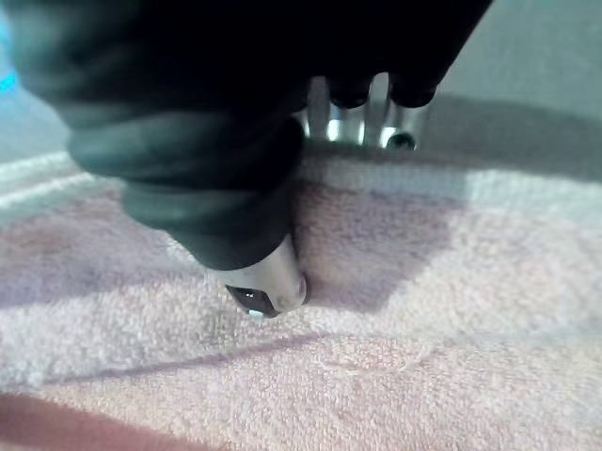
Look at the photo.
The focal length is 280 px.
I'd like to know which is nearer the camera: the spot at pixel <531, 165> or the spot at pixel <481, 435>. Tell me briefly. The spot at pixel <531, 165>, I think.
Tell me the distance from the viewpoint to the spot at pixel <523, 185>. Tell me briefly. Looks like 9.8 centimetres.
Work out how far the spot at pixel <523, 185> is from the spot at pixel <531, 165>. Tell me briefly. 0.7 centimetres or so.
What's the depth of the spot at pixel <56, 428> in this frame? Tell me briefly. 13.1 centimetres or so.
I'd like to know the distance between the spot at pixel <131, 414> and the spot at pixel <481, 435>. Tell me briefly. It comes to 16.4 centimetres.
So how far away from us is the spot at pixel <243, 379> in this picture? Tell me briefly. Estimated at 13.7 centimetres.
